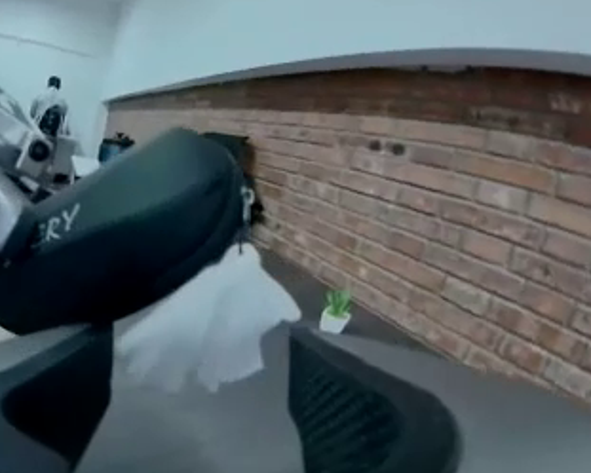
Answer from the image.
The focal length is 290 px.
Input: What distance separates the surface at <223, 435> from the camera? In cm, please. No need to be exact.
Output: I'd estimate 33cm.
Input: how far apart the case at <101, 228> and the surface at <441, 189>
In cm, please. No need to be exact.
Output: I'd say 78cm.
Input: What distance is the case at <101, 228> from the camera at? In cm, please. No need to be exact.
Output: Roughly 8cm.
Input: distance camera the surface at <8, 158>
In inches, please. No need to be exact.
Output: Maybe 5in.
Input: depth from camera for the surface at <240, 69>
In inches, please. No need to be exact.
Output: I'd estimate 40in.
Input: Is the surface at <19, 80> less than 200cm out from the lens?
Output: No.
